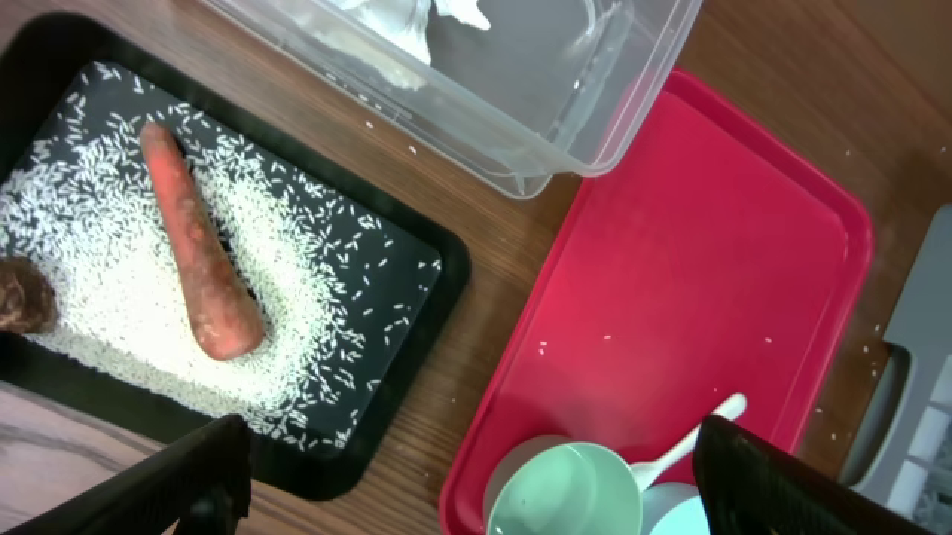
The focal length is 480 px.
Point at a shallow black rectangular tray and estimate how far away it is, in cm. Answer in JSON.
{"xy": [61, 42], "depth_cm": 26.2}
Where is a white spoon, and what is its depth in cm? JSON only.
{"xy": [649, 470], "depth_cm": 39.6}
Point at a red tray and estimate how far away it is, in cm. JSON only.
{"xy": [692, 299], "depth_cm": 41.0}
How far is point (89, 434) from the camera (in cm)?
29.1
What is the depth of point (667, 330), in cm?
40.3
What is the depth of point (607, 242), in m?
0.384
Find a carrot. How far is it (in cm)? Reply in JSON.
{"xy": [223, 311], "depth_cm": 27.4}
